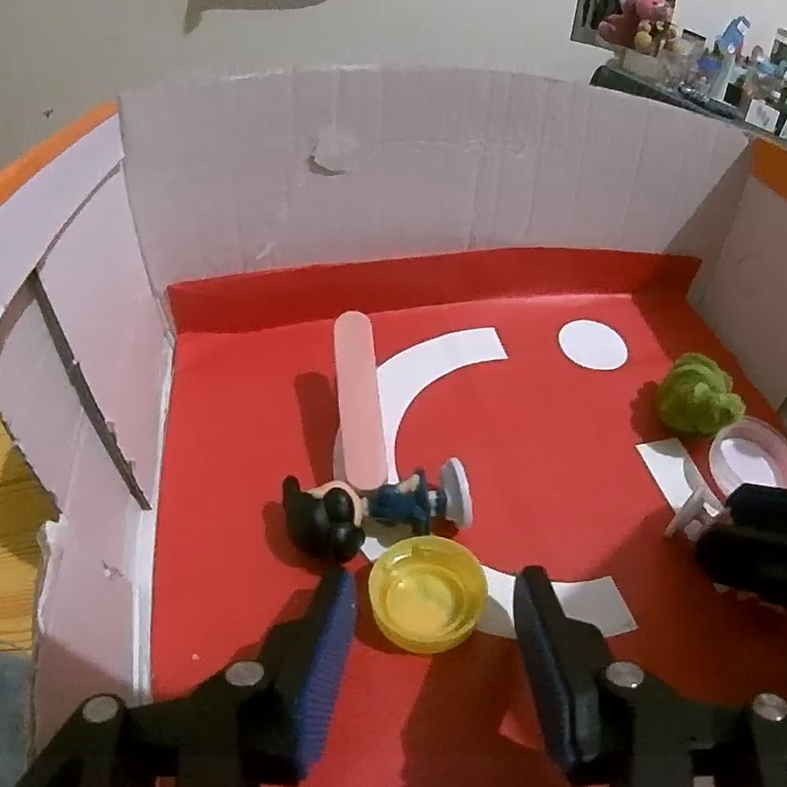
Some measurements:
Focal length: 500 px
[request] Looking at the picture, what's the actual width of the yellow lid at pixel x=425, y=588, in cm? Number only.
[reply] 2.9
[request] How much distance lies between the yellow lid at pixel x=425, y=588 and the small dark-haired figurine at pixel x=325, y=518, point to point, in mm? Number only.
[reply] 31
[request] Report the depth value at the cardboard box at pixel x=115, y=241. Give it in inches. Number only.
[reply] 5.1
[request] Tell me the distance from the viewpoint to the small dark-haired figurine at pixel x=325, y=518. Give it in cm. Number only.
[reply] 12.8
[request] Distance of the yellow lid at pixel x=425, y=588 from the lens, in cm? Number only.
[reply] 12.5
